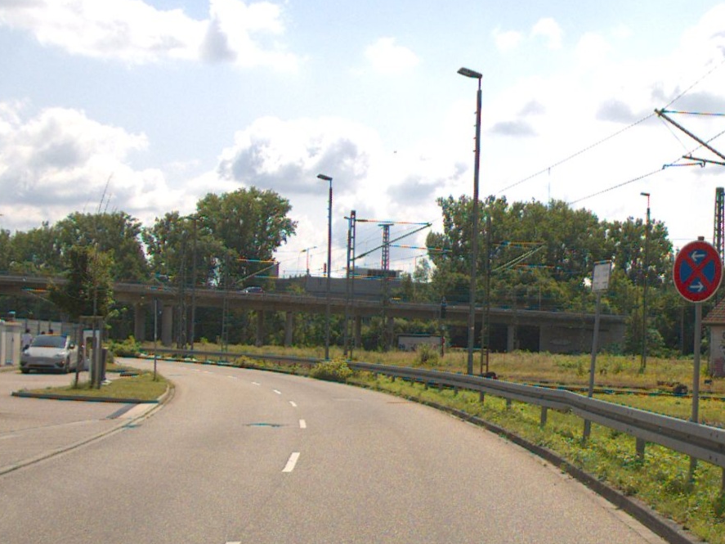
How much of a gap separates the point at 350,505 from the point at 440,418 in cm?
1645

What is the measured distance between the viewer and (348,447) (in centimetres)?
2114

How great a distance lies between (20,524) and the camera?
12.2m

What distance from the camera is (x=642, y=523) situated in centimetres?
1173

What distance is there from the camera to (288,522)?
12.1 metres

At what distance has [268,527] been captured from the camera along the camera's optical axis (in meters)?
11.8

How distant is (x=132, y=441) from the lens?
2300 cm

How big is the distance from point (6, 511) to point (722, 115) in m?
22.9

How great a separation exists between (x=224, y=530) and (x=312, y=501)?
7.37ft

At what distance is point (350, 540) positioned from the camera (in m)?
10.9

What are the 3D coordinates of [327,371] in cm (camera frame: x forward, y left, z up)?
(5840, 154, -418)

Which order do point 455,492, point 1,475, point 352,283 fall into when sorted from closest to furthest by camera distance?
point 455,492 < point 1,475 < point 352,283

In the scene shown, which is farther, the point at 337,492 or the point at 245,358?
the point at 245,358

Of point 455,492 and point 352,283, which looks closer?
point 455,492

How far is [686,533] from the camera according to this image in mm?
10197

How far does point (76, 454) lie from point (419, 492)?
7.34 metres

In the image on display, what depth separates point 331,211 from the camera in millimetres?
72917

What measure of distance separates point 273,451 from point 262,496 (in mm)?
6158

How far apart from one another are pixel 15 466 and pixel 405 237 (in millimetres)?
45723

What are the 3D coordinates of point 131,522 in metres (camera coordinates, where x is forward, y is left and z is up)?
(12.22, 2.10, -2.18)

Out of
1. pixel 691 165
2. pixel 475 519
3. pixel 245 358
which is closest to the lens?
pixel 475 519

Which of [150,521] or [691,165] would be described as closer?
[150,521]

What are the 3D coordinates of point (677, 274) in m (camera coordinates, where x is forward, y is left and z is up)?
(13.27, -3.21, -0.02)
